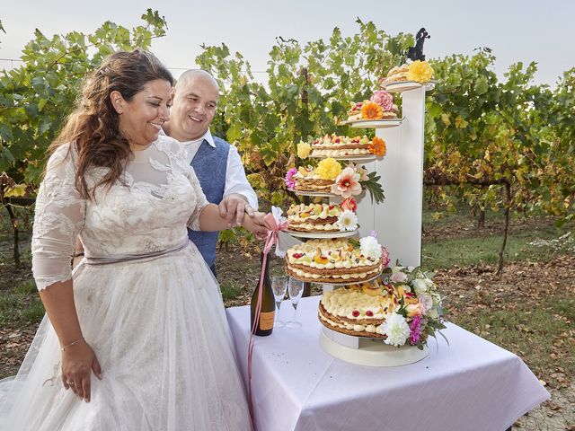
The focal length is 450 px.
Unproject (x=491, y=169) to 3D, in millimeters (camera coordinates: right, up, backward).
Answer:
(3301, 747, -7215)

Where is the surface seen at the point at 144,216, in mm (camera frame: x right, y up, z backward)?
(-554, -5, -1727)

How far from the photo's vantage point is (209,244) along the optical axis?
277cm

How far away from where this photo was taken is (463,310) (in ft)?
18.5

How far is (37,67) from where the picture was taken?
12.7ft

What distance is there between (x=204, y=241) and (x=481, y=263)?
6414 mm

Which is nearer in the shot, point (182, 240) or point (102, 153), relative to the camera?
point (102, 153)

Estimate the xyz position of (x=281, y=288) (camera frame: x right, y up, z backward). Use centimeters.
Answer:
(-3, -37, -226)

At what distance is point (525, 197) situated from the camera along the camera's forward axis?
898 cm

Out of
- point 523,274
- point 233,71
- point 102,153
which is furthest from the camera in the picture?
point 523,274

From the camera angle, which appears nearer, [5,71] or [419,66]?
[419,66]

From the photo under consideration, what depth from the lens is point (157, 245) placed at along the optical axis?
1847mm

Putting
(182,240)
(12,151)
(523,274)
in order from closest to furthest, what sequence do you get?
1. (182,240)
2. (12,151)
3. (523,274)

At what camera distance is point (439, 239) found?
9953mm

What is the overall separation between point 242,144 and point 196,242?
2.11 meters

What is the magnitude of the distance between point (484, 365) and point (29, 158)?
160 inches

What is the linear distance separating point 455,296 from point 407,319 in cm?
478

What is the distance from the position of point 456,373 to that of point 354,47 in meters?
3.85

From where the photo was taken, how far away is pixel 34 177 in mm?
3703

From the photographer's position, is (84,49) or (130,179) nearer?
(130,179)

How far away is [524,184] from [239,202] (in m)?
6.51

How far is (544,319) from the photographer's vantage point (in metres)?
5.37

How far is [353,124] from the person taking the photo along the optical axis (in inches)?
95.7
